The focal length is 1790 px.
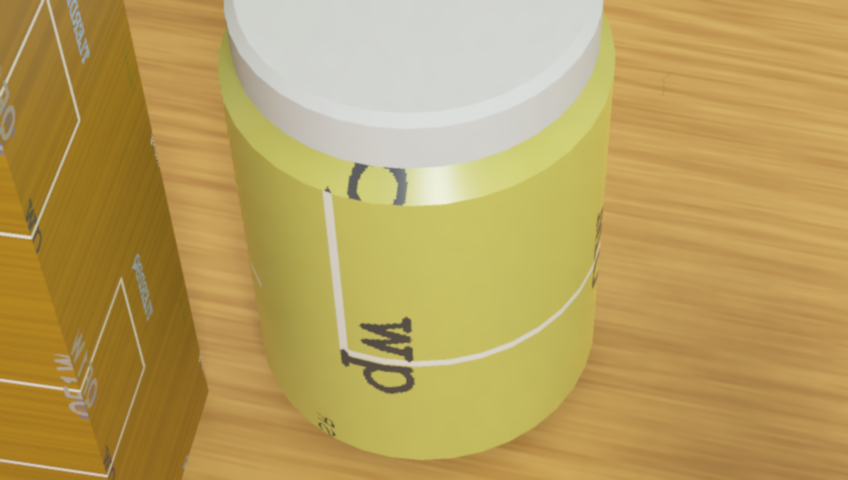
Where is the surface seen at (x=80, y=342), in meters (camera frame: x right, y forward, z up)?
(-0.063, 0.325, -0.019)

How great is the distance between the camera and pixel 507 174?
1.104 feet

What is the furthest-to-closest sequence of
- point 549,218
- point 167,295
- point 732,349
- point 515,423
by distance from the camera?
point 732,349
point 515,423
point 167,295
point 549,218

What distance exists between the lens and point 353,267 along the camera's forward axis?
0.35m

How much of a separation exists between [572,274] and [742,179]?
102 mm

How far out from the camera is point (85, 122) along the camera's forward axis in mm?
312

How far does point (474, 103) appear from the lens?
32.3 cm

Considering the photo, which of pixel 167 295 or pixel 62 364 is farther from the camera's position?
pixel 167 295

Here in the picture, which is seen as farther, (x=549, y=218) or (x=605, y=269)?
(x=605, y=269)

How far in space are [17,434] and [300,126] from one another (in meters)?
0.08

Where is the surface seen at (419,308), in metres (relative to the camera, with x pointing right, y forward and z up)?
(-0.001, 0.360, -0.014)

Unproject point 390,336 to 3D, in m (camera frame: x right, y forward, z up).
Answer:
(-0.007, 0.368, -0.020)

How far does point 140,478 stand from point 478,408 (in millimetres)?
75

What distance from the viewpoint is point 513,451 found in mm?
413

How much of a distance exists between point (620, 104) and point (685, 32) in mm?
33

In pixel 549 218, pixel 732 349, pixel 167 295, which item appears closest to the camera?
pixel 549 218

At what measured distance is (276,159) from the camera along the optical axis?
341 mm

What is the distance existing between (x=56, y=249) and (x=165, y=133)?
0.572 ft

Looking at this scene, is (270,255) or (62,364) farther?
(270,255)

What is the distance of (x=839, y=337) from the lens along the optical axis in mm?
430

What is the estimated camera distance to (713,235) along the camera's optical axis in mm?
451

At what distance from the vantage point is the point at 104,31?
31.6cm

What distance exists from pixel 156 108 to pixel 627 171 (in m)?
0.13
